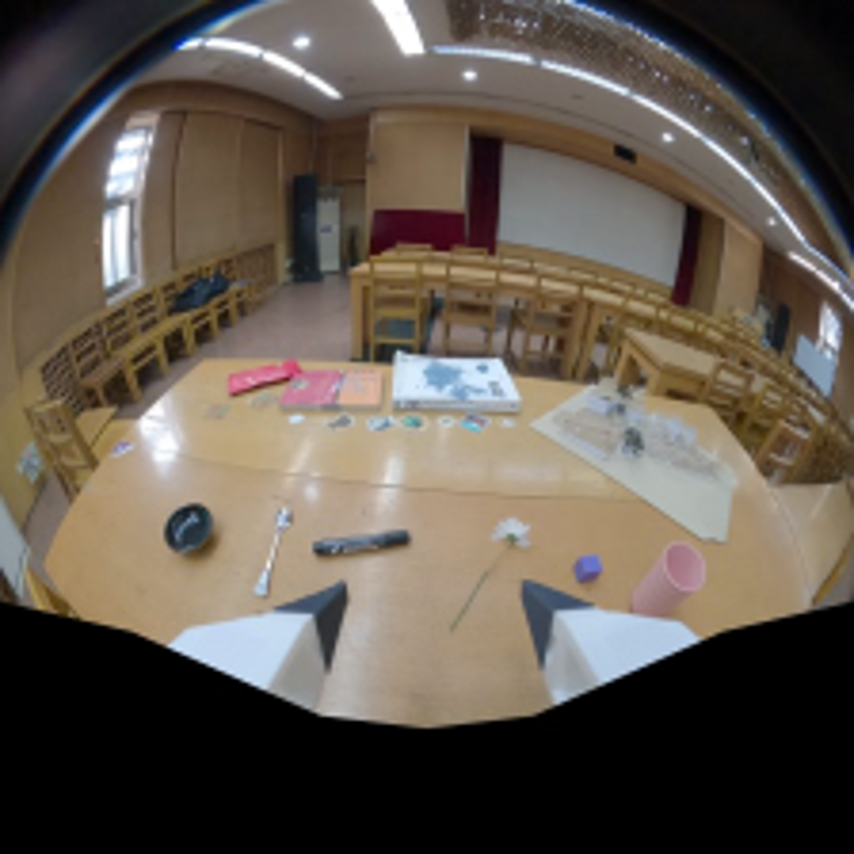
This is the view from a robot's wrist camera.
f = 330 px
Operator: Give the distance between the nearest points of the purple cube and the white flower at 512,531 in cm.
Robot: 8.0
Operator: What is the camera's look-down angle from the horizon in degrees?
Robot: 36
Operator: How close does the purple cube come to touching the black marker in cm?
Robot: 24.2
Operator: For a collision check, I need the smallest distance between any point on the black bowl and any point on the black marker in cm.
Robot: 17.5
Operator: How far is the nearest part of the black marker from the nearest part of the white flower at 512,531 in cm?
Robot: 12.3
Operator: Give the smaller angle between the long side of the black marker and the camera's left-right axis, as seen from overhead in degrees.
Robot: 16
